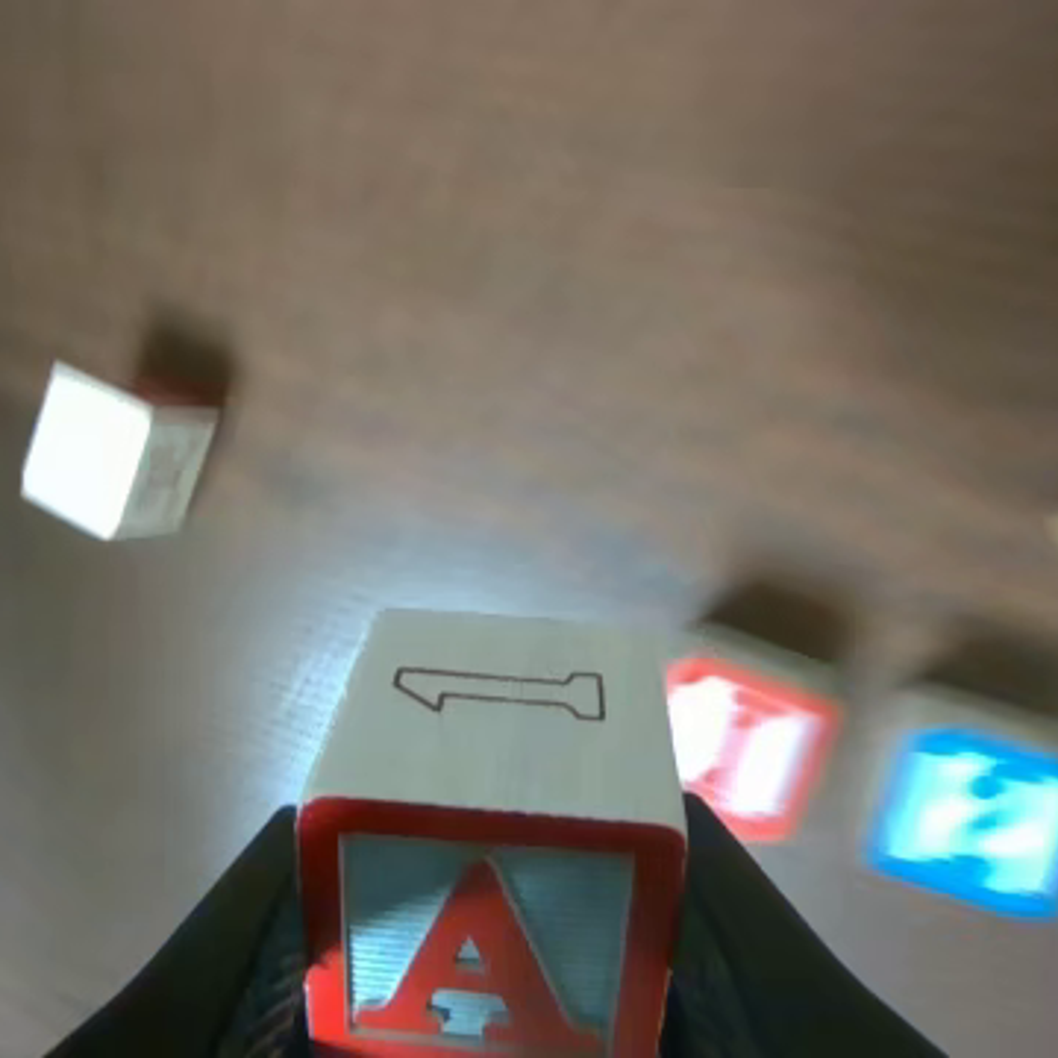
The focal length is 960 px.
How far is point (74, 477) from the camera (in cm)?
22.2
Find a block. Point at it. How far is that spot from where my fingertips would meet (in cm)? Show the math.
Where the fingertips would meet: at (468, 875), depth: about 9.5 cm
Block: at (489, 821), depth: about 7.1 cm
Forward = object depth - fingertip depth = 7.1 - 9.5 = -2.4 cm
Right of the fingertips: about 0.2 cm
Down from the fingertips: about -1.3 cm
Total distance = sqrt(forward^2 + right^2 + down^2) = sqrt((-2.4)^2 + 0.2^2 + (-1.3)^2) = 2.7 cm
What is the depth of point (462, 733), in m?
0.080
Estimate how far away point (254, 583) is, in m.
0.245
